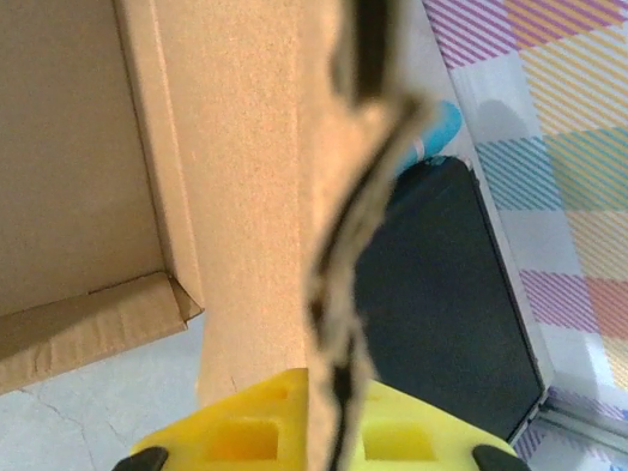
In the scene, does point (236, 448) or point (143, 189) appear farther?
point (143, 189)

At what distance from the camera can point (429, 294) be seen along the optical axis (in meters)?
0.401

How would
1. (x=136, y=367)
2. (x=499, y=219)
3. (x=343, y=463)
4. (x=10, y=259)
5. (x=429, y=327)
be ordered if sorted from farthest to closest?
(x=499, y=219) > (x=429, y=327) > (x=136, y=367) > (x=10, y=259) > (x=343, y=463)

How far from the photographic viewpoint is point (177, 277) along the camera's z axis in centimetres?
29.2

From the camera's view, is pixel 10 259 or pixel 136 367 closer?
pixel 10 259

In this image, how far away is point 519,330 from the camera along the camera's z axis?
1.584 ft

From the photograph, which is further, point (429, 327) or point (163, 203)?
point (429, 327)

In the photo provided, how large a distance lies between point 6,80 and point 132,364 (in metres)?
0.197

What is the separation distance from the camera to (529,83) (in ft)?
1.447

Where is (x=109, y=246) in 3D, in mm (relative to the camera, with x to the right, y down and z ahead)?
(-123, 6, 283)

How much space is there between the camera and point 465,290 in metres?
0.428

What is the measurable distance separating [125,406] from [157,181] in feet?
0.561

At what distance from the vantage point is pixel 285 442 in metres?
0.067

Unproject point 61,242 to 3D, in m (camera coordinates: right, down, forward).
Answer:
(-0.145, 0.004, 0.269)

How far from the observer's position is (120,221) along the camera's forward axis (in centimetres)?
28.1

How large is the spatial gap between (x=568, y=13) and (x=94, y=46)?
1.201 ft

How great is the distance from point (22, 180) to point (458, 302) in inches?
13.64

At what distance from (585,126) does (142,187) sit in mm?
388

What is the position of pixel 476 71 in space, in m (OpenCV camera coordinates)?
(0.165, -0.167, 0.473)

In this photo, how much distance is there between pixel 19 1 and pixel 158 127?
0.305 ft

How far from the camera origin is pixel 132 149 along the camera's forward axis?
26.7 cm

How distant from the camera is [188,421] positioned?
72mm

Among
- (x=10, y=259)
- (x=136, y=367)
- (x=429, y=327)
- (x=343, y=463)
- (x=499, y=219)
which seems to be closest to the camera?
(x=343, y=463)
